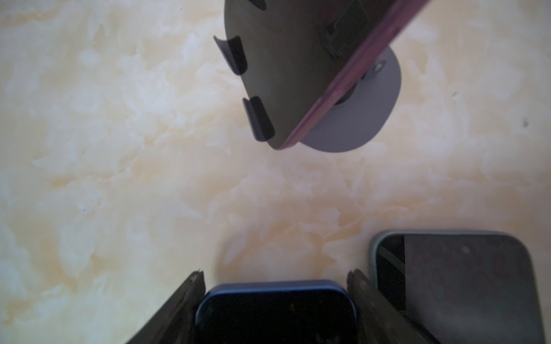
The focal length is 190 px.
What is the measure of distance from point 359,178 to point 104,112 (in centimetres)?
17.3

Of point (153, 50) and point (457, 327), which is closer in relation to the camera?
point (457, 327)

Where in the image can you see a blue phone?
[276,310]

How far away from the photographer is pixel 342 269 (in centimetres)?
10.4

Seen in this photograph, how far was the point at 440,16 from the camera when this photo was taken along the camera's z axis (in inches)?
4.90

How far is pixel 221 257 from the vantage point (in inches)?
4.33

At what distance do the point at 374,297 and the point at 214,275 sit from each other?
0.08 m

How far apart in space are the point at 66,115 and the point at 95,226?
0.256 ft

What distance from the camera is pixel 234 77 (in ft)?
0.42

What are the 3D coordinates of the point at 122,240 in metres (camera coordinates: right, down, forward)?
(-0.091, 0.038, 0.116)

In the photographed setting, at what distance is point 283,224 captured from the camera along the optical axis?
110 mm

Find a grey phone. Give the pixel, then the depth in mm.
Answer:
[449, 285], 92 mm

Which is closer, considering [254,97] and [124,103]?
[254,97]

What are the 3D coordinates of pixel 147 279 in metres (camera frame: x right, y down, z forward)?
(-0.073, 0.058, 0.111)

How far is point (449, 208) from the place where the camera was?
0.346 feet

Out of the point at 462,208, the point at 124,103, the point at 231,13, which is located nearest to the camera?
the point at 231,13

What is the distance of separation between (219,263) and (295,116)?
0.290ft

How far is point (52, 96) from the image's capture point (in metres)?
0.14

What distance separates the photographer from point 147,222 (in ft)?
0.38
